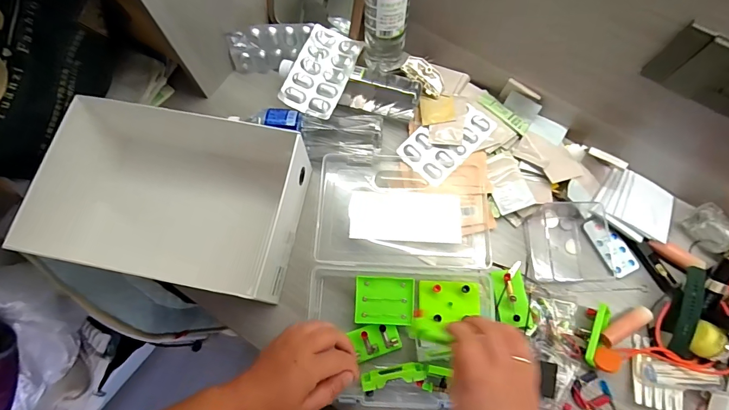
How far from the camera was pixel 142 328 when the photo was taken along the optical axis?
68.1cm

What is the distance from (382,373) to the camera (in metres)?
0.47

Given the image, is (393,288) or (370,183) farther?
(370,183)

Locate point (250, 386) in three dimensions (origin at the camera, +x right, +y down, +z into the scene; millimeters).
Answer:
(-114, 182, 387)

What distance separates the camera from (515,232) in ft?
1.79

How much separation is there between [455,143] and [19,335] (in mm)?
774

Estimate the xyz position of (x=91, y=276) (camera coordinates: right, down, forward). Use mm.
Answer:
(-462, 122, 654)

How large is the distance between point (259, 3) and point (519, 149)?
1.491 ft

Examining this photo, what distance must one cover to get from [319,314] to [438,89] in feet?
1.22

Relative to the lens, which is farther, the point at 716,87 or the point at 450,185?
the point at 450,185

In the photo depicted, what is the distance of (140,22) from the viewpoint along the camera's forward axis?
1.847ft

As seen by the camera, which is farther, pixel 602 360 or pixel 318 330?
pixel 602 360

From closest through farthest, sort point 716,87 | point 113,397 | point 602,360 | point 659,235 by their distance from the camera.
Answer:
1. point 716,87
2. point 602,360
3. point 659,235
4. point 113,397

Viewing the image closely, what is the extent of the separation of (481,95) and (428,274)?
0.29 meters

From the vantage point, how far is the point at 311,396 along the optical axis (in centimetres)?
38.7

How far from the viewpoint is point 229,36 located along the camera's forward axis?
1.880 feet

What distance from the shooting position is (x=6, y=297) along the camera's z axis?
624 mm

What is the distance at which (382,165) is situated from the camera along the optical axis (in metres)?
0.56

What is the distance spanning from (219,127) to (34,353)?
543 millimetres

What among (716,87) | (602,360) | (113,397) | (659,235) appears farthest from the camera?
(113,397)

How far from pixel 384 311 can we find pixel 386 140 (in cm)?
24.9

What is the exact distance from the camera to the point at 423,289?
0.51 metres

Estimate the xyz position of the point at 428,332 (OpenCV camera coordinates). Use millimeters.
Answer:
(65, 129, 389)
